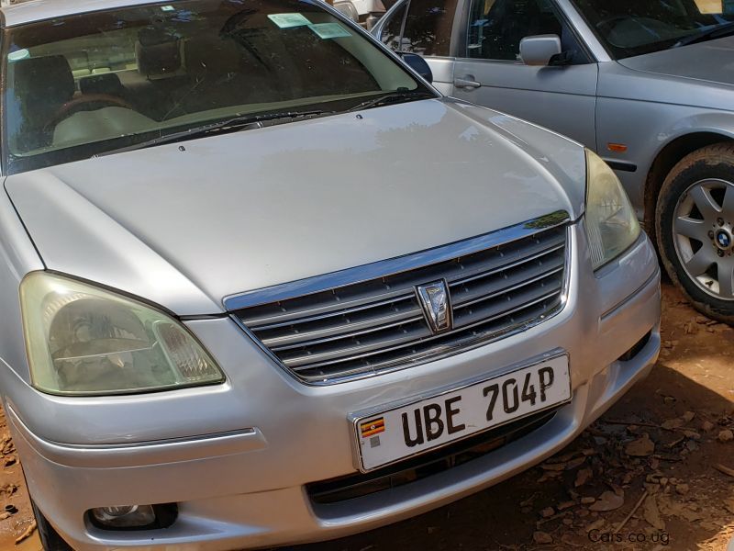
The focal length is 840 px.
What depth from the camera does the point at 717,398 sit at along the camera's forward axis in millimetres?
2990

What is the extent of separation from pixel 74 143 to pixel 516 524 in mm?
1825

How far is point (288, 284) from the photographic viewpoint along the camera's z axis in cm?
190

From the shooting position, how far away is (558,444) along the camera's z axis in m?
2.15

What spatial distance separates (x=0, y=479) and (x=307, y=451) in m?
1.75

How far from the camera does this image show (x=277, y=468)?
183cm

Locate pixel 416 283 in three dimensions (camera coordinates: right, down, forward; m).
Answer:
(0.12, 0.02, 1.99)

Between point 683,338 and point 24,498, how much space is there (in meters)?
2.61

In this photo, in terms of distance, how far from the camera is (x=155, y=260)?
6.41ft

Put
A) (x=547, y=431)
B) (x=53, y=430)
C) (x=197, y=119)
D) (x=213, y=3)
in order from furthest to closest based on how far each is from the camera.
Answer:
(x=213, y=3), (x=197, y=119), (x=547, y=431), (x=53, y=430)

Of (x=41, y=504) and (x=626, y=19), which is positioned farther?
(x=626, y=19)

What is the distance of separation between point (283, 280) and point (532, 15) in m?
2.91

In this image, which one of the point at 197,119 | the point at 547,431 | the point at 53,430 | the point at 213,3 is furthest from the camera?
the point at 213,3

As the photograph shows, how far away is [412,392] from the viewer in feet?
6.23

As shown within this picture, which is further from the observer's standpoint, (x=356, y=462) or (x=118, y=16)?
(x=118, y=16)

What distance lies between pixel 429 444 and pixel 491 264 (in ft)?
1.57

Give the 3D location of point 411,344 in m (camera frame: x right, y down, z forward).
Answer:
(0.10, 0.16, 1.96)

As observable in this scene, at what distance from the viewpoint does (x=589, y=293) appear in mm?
2170

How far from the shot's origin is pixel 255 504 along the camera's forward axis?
6.08 feet

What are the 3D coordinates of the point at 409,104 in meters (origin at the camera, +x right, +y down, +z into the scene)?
(0.15, -0.62, 3.04)

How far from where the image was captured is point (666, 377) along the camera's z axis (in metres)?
3.18

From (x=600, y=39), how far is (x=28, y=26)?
2477 mm
